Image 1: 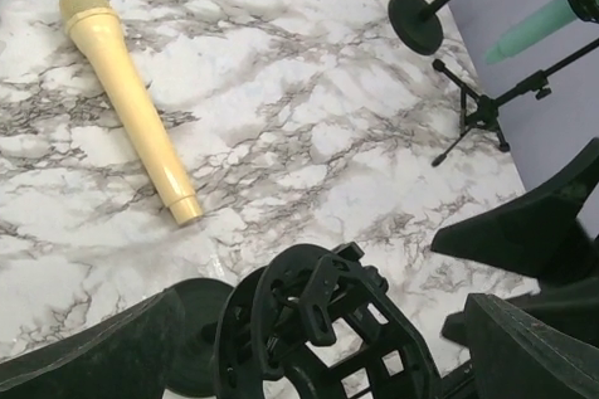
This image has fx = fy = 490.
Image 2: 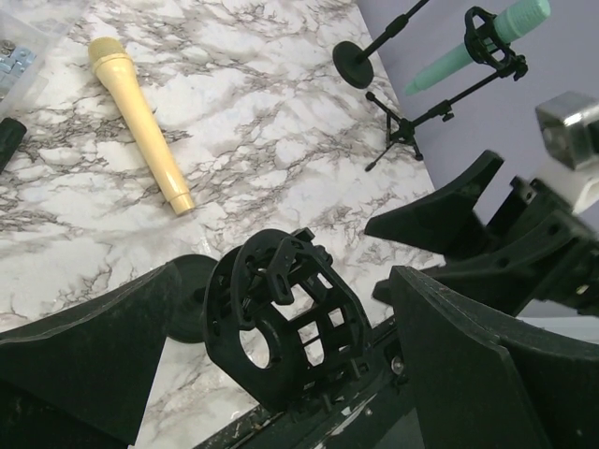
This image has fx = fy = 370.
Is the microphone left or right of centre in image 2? left
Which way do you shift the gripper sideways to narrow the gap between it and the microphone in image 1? left
